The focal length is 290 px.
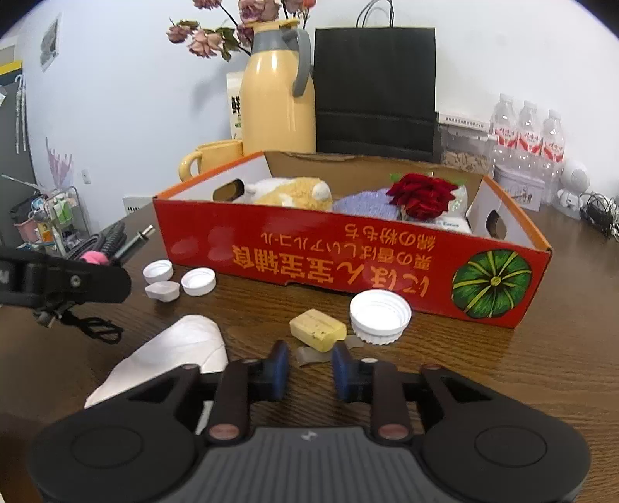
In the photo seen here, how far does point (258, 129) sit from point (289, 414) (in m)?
0.455

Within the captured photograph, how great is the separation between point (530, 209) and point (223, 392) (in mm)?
600

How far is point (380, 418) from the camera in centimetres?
6.2

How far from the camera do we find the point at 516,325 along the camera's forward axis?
0.176 metres

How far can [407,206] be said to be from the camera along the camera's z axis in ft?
0.727

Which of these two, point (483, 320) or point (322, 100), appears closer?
point (483, 320)

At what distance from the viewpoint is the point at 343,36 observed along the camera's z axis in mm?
421

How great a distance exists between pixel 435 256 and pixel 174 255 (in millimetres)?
228

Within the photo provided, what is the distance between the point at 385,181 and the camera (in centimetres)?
36.6

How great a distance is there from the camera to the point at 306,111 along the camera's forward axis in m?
0.435

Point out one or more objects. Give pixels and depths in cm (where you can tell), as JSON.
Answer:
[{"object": "white folded sheet", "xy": [174, 348], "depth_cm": 16.1}, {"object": "yellow block", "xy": [317, 329], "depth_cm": 17.0}, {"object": "red rose", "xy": [421, 193], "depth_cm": 21.0}, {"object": "large white cap", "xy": [381, 315], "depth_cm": 17.9}, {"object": "clear scrap", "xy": [309, 354]}]

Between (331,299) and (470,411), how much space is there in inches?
6.37

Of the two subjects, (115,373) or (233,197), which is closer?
(115,373)

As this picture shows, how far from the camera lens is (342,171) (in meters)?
0.379

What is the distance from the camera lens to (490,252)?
0.155 meters

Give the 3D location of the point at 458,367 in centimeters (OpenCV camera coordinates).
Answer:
(9.3, 5.5, 15.8)

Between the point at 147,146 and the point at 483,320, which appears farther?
the point at 147,146

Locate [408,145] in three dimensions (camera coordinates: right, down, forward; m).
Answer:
(0.189, -0.259, 0.490)
